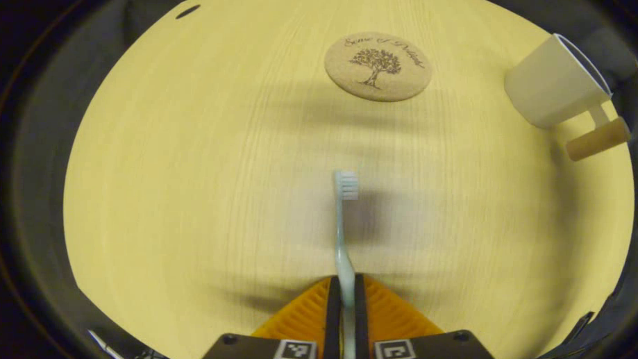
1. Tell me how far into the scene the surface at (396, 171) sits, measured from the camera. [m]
0.149
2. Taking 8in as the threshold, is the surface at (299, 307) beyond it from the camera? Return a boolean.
False
